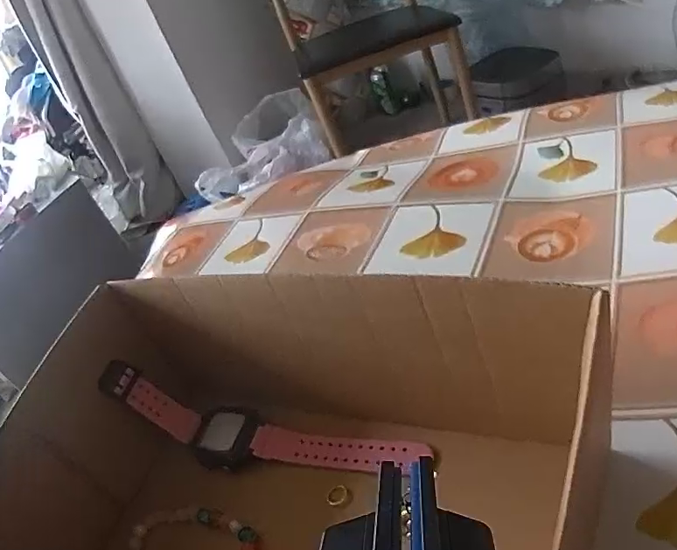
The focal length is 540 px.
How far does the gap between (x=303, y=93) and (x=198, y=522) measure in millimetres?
1655

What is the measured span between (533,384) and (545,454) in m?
0.051

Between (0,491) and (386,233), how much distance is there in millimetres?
352

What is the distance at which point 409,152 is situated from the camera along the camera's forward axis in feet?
1.879

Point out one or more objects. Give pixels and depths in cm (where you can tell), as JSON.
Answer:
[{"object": "pink-strapped watch", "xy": [260, 438], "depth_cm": 31.6}, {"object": "gold ring", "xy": [338, 497]}, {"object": "cardboard box", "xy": [492, 333], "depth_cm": 21.2}]

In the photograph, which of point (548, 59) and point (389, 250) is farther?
point (548, 59)

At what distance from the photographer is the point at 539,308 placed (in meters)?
0.190

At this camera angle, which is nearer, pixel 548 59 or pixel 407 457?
pixel 407 457

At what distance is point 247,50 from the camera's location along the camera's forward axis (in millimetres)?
1818

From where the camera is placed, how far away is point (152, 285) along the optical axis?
1.024ft

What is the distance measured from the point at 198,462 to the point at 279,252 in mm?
225

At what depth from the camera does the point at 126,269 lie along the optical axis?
5.207 feet

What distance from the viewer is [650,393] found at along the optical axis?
24.0 centimetres

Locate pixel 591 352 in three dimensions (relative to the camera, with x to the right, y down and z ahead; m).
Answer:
(0.077, 0.023, 0.151)

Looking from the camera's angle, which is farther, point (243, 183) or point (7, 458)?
point (243, 183)

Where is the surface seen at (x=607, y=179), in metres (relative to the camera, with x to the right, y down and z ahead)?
(0.210, -0.082, 0.387)

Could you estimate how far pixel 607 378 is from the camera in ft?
0.573

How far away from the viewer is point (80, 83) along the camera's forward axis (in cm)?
160.1
